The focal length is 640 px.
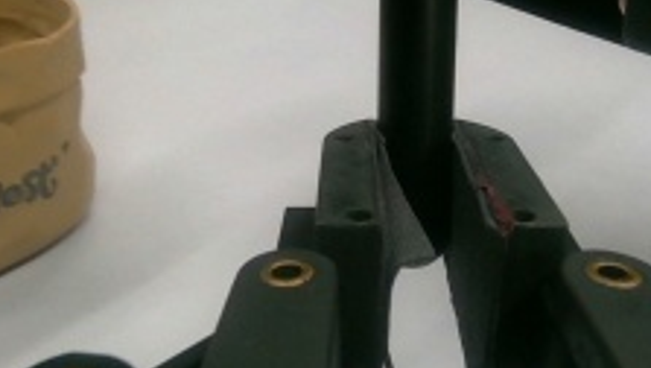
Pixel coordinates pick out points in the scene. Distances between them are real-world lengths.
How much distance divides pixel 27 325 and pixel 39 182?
0.043m

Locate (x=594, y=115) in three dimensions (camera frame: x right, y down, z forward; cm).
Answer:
(16.2, -4.1, 37.2)

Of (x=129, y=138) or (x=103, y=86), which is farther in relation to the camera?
(x=103, y=86)

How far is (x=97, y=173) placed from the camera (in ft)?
0.854

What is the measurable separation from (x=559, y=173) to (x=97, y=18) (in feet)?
0.927

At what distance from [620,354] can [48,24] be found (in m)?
0.208

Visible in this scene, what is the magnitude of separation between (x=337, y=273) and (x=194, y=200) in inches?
7.33

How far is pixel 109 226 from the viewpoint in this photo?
0.771 ft

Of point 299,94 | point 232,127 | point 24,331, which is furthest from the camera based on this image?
point 299,94

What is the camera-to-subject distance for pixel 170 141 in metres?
0.286

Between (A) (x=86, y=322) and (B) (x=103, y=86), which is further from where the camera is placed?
(B) (x=103, y=86)

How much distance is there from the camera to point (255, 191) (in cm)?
26.5

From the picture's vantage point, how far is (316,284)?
70mm

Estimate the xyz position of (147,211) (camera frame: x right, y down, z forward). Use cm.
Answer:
(-6.7, 1.0, 24.5)

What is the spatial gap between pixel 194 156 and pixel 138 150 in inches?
0.93

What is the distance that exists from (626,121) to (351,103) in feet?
0.552

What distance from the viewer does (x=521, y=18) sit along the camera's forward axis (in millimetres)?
505

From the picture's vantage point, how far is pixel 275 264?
0.074 meters

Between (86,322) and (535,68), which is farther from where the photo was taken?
(535,68)

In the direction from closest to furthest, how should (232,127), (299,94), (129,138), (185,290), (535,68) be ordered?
(185,290), (129,138), (232,127), (299,94), (535,68)

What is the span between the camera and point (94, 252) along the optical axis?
223 millimetres

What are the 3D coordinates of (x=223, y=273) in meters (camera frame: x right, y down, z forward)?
(-0.035, 0.031, 0.224)

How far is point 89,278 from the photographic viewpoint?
213 mm
